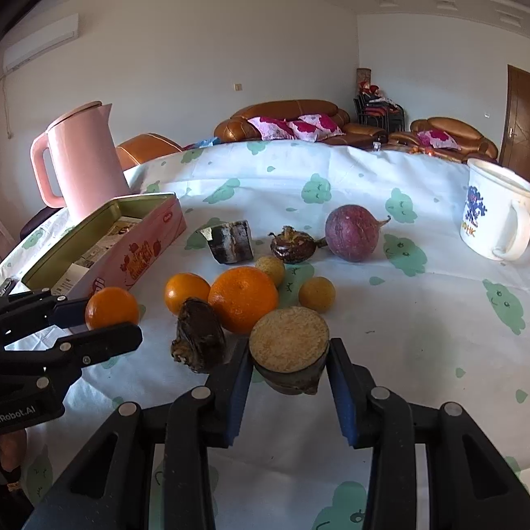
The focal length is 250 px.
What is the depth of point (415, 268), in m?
0.211
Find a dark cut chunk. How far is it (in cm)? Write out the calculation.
Location: (231, 241)
Endpoints: (210, 249), (250, 238)
Span in pixels = sqrt((250 - 210)**2 + (249 - 238)**2) = 41 px
Real span ~ 3.7 cm
Depth = focal length * real span / span in pixels = 250 * 3.7 / 41 = 22.6 cm
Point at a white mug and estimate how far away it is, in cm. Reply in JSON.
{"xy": [497, 208], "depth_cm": 18.2}
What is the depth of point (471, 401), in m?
0.114
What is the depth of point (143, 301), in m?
0.202
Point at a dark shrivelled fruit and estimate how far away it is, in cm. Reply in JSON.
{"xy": [199, 341], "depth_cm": 12.9}
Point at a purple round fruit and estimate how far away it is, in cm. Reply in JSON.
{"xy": [351, 232], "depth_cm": 19.9}
